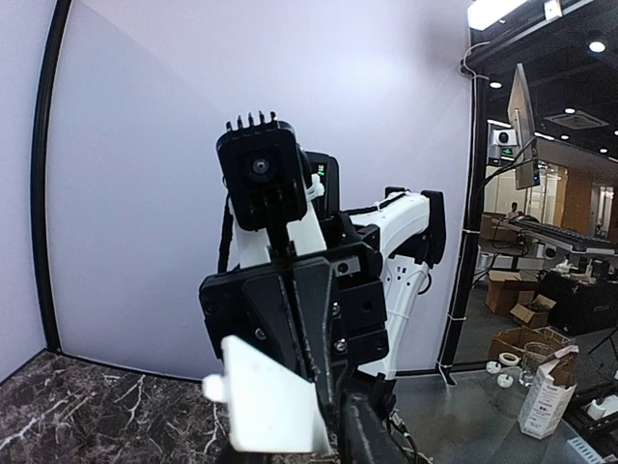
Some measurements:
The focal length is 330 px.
Query: What's the distance from my viewpoint to the spot at pixel (435,312)?
Result: 71.4 cm or so.
Query: Of the spot at pixel (324,252) and the spot at pixel (57,67), which one is farther from the camera?
Result: I think the spot at pixel (57,67).
Query: How far does the camera sit from the spot at pixel (490,400)?
Result: 59.4 cm from the camera.
Query: In this picture, how far from the camera is the spot at pixel (463,196)?
Result: Estimated at 66.8 cm.
Query: How far is the spot at pixel (297,155) from me, looking through this camera?
Result: Around 14.8 cm.
Query: How far into the scene is the spot at pixel (432,219), counting from the camera?
Result: Looks like 46.8 cm.
